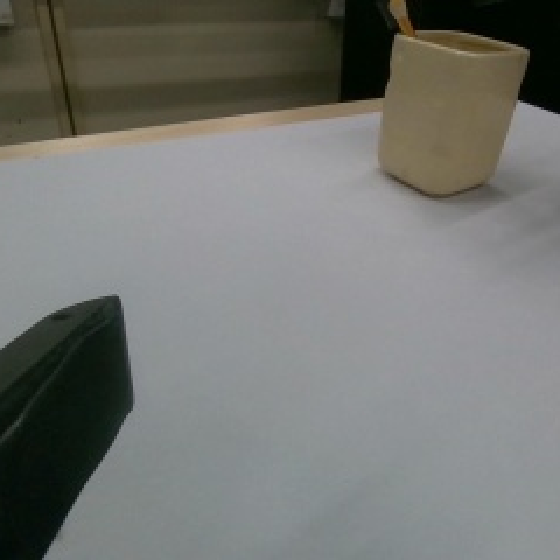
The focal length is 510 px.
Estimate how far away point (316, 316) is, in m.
0.269
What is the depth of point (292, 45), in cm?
172.5
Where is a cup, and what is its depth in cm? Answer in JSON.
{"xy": [458, 71], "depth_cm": 34.8}
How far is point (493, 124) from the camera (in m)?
0.386
